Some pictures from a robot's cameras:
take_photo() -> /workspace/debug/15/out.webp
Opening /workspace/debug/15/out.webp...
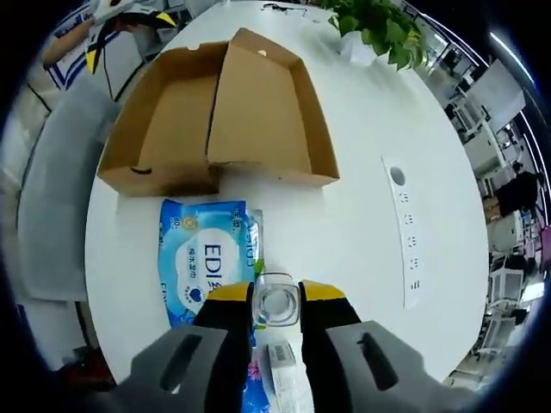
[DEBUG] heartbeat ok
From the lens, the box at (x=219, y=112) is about 180 mm away.
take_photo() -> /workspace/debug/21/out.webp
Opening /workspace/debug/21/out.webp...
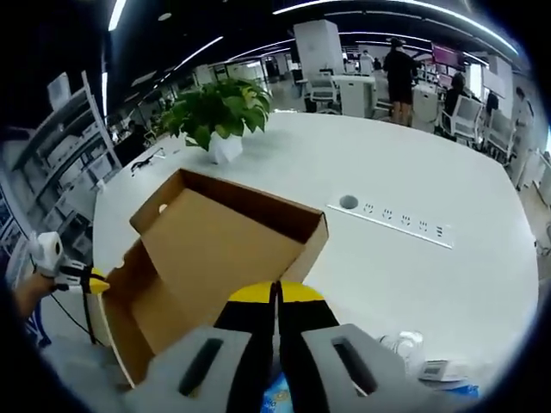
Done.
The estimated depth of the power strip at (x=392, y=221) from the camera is 298 mm.
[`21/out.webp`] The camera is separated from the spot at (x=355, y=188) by 386 mm.
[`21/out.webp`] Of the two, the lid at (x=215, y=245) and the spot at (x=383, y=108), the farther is the spot at (x=383, y=108).
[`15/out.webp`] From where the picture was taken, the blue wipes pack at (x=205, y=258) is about 177 mm away.
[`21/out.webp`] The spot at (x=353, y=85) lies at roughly 2125 mm from the camera.
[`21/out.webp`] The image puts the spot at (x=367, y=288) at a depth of 223 mm.
